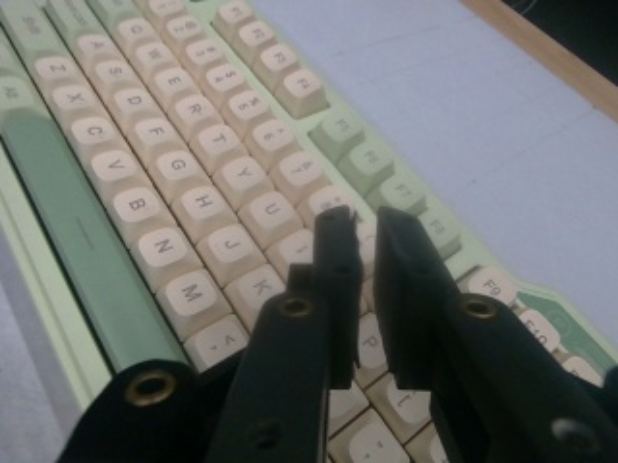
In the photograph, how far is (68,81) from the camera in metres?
0.169

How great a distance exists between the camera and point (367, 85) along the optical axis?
25.4 centimetres

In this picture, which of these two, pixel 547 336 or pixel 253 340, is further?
pixel 547 336

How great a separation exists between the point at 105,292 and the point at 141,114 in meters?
0.074

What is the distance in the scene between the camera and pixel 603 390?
2.31 inches

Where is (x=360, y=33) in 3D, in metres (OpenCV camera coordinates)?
(0.035, -0.136, 0.285)

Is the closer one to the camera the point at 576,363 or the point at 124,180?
the point at 576,363

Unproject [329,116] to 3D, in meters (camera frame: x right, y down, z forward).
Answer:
(0.009, -0.048, 0.174)

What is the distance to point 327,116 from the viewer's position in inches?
6.86

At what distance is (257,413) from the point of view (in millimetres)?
53

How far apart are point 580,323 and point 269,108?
0.144m

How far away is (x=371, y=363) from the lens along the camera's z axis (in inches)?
4.35

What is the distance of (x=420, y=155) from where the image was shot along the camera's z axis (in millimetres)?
228

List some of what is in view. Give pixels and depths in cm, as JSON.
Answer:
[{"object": "letter keys", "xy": [138, 205], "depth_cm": 14.2}]

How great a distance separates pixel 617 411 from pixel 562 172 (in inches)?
8.94

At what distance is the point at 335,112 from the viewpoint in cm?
17.5

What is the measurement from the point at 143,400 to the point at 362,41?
274mm
